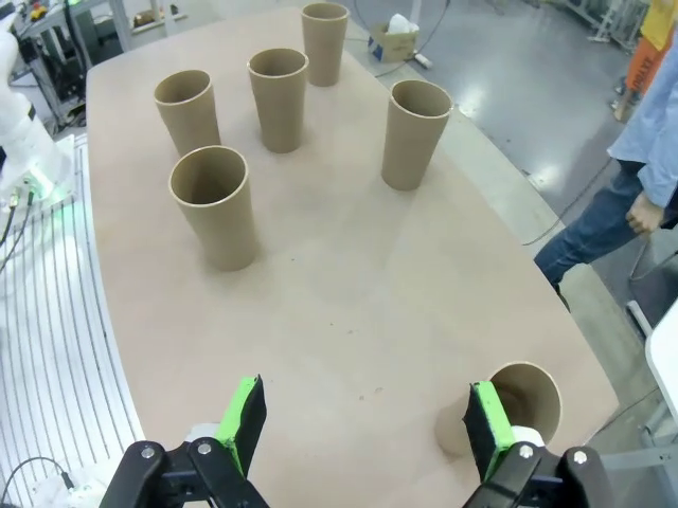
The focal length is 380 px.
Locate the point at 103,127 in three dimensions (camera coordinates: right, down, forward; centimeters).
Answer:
(-48.4, -28.7, 63.8)

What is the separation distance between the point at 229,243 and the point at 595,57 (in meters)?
4.24

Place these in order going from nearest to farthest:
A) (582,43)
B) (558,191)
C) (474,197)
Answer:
(474,197), (558,191), (582,43)

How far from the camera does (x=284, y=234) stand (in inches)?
21.27

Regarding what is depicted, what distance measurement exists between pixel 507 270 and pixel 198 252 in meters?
0.46

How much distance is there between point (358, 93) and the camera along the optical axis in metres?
0.71

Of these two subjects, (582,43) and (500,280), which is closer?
(500,280)

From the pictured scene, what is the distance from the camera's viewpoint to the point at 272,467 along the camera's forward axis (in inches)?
15.44

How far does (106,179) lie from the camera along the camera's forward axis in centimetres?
57.4

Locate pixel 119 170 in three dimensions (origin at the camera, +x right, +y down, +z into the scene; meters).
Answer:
(-0.393, -0.172, 0.585)

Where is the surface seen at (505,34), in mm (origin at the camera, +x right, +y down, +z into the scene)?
(1493, -2095, 2735)

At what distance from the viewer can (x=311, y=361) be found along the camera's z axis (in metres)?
0.46

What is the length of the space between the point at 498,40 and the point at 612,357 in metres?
2.67

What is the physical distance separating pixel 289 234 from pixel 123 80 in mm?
609

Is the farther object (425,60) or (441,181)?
(425,60)

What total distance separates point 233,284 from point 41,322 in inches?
18.12

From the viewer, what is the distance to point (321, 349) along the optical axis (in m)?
0.46

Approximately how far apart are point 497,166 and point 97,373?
6.473 ft

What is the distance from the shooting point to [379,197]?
584 mm

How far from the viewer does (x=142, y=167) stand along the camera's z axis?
1.932ft

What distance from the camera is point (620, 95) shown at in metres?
2.52

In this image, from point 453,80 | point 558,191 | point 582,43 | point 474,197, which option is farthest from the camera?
point 582,43

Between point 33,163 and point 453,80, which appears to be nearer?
point 33,163
